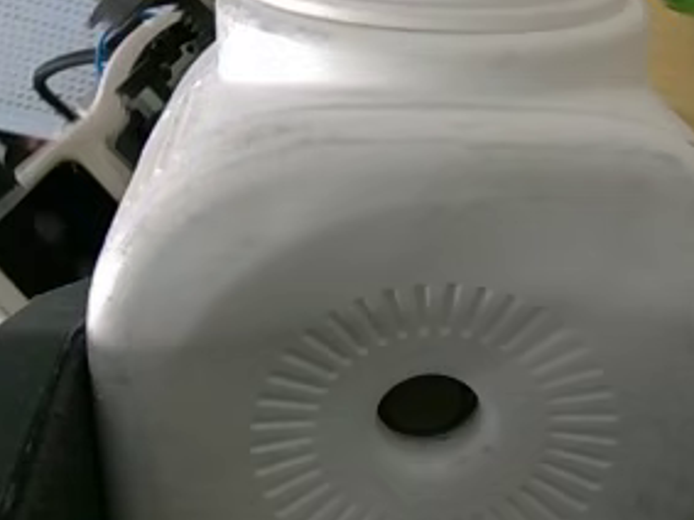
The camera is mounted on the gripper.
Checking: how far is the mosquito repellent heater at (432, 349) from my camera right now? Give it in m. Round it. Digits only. 0.08
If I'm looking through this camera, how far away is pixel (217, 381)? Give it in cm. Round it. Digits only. 7
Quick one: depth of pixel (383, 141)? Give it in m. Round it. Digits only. 0.07
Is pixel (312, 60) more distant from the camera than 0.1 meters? no
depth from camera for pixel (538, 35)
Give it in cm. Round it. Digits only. 7
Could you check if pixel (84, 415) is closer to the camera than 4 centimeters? no
